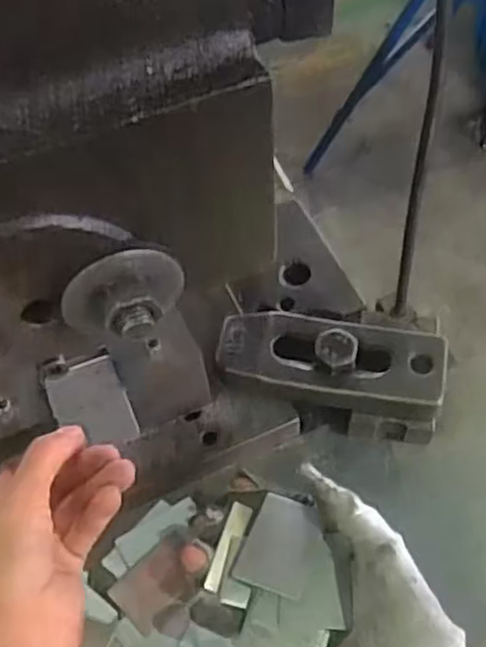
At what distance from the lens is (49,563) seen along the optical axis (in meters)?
0.292

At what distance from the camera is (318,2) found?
304mm

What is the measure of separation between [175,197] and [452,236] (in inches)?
57.56

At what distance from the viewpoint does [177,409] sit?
1.323ft

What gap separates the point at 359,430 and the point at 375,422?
11 mm

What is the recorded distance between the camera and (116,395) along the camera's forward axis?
362mm

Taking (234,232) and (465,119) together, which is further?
(465,119)

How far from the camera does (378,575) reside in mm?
303

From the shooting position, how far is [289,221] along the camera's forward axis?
51.4cm

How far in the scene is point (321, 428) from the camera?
0.421m

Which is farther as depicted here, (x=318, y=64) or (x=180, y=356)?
(x=318, y=64)

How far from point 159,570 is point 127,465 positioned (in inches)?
3.28

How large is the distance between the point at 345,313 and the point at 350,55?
154.8 cm

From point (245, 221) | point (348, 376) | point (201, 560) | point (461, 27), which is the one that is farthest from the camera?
point (461, 27)

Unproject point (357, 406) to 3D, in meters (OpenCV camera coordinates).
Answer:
(0.067, 0.049, 0.404)

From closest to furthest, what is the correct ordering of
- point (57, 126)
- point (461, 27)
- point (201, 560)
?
point (57, 126), point (201, 560), point (461, 27)

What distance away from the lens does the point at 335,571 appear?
1.079 ft

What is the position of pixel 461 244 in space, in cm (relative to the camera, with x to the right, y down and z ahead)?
(49.3, -17.7, 157.1)

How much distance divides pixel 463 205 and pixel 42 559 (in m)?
1.465

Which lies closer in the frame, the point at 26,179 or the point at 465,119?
the point at 26,179

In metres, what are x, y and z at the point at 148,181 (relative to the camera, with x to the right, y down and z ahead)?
(-0.026, -0.040, 0.211)

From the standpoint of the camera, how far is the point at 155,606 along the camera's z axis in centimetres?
36.2

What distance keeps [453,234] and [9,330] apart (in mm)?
1479
